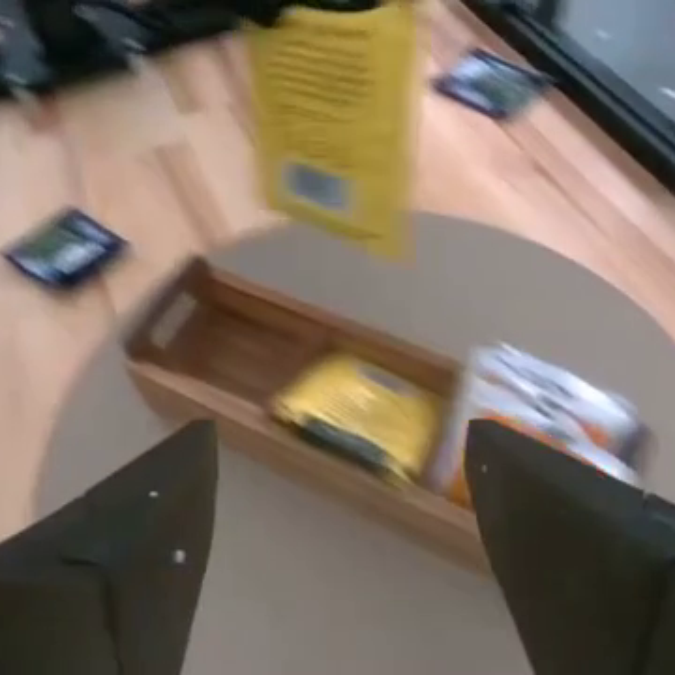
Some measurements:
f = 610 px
- Compute the distance along the gripper's forward axis from the finger tips to the wooden tray at (x=227, y=338). Round it.
- 25 centimeters.
- 13 centimeters forward along the gripper axis — would that still leave it short of the yellow packet at (x=330, y=59)? Answer yes or no.
- No.
- quick check: the wooden tray at (x=227, y=338) left or right of the tool tip
- Left.
- How much should the hand move up or down, in its own frame, to line up with the yellow packet at (x=330, y=59)? Round it.
- Up by 7 centimeters.
